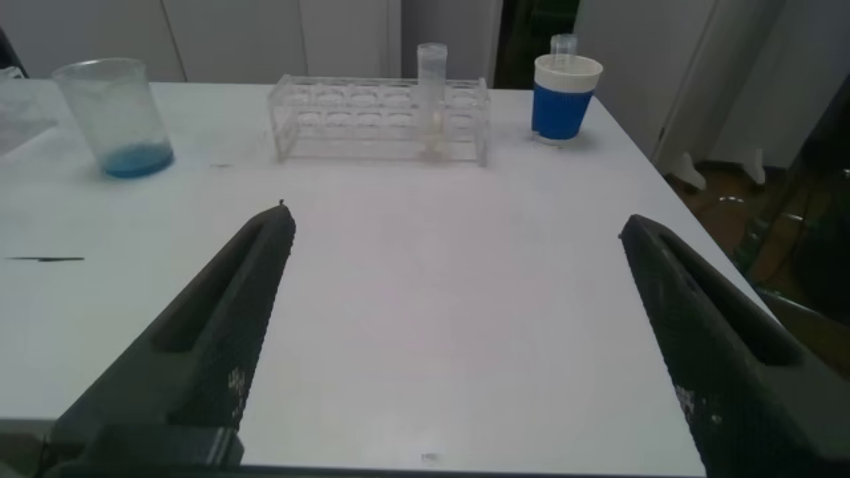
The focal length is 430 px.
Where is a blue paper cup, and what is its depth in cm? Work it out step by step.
Position in the image: (565, 85)
Edges: (564, 140), (569, 61)
Span in pixels = sqrt((569 - 564)^2 + (140 - 61)^2) = 79 px
Actual span: about 9.4 cm
Distance = focal length * actual span / span in pixels = 430 * 9.4 / 79 = 51.2 cm
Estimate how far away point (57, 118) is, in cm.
56.6
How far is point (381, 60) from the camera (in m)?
1.096
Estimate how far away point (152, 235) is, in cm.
38.7
